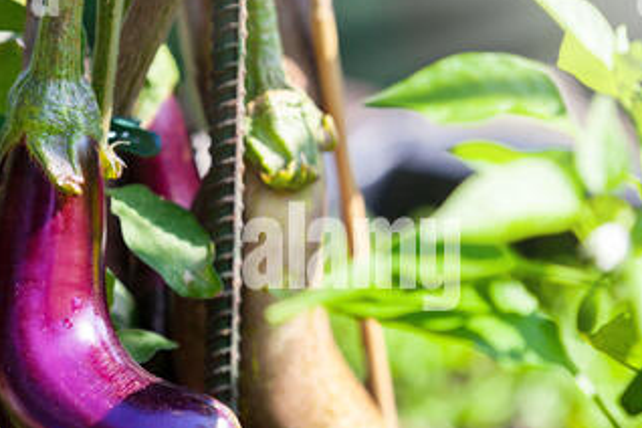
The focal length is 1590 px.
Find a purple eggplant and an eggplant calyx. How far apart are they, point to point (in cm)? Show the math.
Purple eggplant: pixel (79, 352), depth ≈ 61.4 cm
Eggplant calyx: pixel (51, 132), depth ≈ 62.2 cm
Gap in the image plane ≈ 8.7 cm
Depth gap = 62.2 - 61.4 = 0.8 cm
Distance = √(gap in the image plane² + depth gap²) = √(8.7² + 0.8²) = 8.7 cm
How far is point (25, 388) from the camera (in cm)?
60.9
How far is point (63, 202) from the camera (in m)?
0.622
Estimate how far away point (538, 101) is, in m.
0.599
